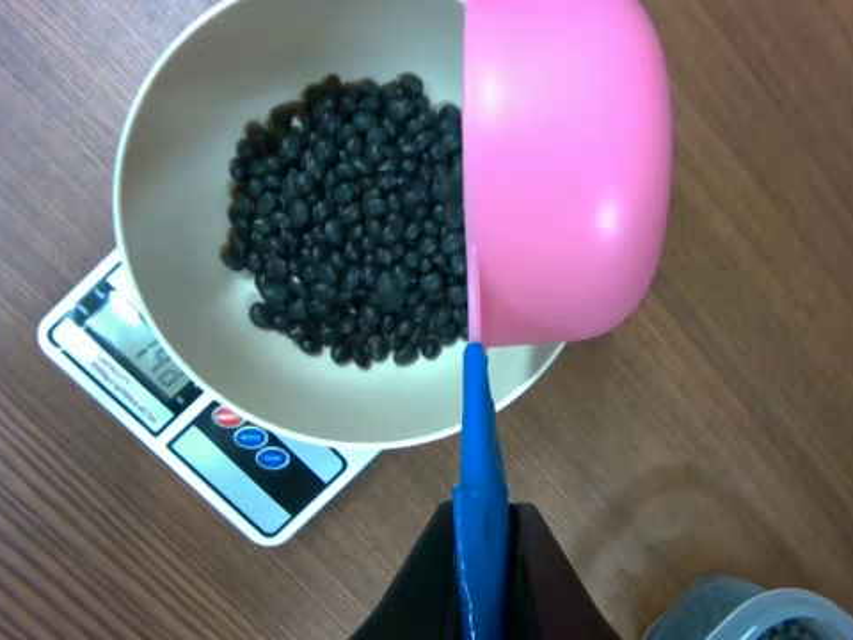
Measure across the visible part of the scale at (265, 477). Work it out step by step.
Real size ≈ 15.4 cm
Edges: (61, 301), (324, 504)
Size in pixels = √((324 − 61)² + (504 − 301)²) = 332 px
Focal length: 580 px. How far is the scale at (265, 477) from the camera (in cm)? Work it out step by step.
Distance from the camera = focal length × real size / size in pixels = 580 × 15.4 / 332 = 26.9 cm
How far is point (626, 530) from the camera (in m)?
0.334
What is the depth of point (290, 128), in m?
0.241
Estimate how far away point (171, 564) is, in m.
0.290
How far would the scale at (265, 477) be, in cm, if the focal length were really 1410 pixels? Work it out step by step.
Distance from the camera = focal length × real size / size in pixels = 1410 × 15.4 / 332 = 65.4 cm
